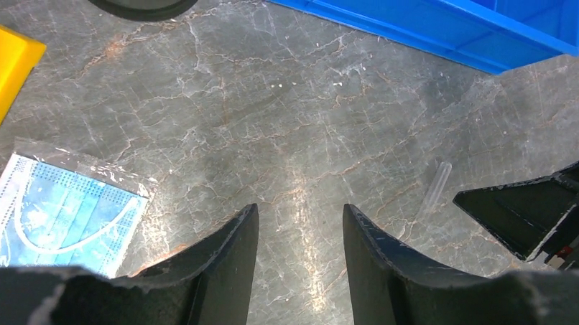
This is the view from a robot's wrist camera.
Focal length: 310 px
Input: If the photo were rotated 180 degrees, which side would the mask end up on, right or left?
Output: right
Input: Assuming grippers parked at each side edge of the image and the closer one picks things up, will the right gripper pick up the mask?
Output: no
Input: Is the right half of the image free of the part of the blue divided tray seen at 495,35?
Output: no
